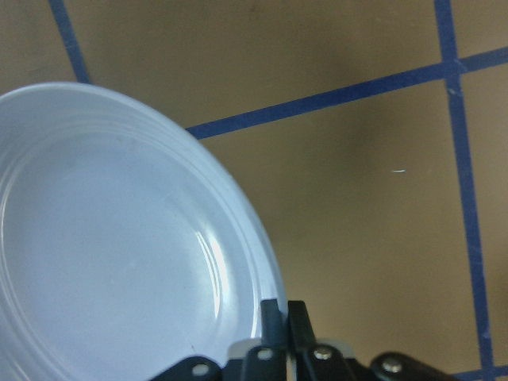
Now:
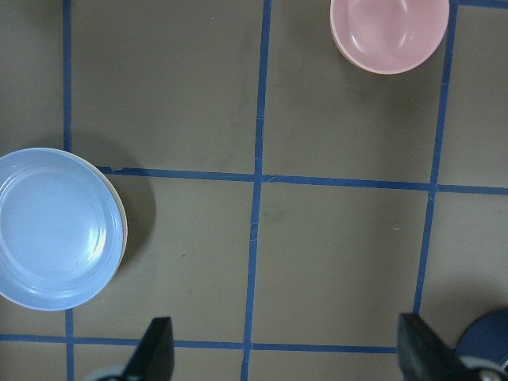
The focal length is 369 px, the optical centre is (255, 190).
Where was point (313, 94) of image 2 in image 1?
out of view
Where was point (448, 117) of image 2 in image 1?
out of view
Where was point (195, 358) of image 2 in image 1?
out of view
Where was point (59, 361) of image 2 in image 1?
out of view
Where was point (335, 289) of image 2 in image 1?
[317, 306]
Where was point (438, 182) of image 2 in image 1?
[460, 55]
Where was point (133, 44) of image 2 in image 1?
out of view
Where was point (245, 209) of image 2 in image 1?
hidden
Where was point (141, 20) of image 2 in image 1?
out of view
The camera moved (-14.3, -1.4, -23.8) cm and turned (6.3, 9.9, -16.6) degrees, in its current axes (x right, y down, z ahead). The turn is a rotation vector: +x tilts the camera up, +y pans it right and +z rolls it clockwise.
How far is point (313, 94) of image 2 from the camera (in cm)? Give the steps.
In image 1: out of view, so can't triangulate
Depth by eye ≈ 47.6 cm
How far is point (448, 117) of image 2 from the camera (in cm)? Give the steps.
In image 1: out of view, so can't triangulate
Depth by eye ≈ 48.7 cm
